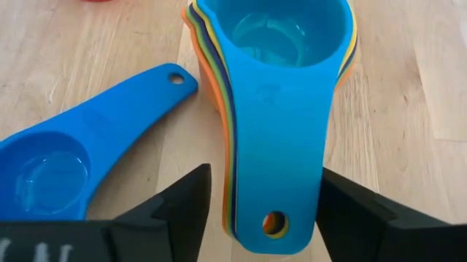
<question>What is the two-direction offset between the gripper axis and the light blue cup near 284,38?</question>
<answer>Right by 1.6cm; up by 5.9cm</answer>
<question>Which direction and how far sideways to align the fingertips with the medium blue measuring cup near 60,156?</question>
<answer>Left by 10.5cm</answer>
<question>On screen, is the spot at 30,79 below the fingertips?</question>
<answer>No</answer>
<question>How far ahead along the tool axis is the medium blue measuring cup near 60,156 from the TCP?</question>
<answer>About 1.9cm</answer>
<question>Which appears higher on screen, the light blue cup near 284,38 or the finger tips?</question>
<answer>The light blue cup near 284,38</answer>
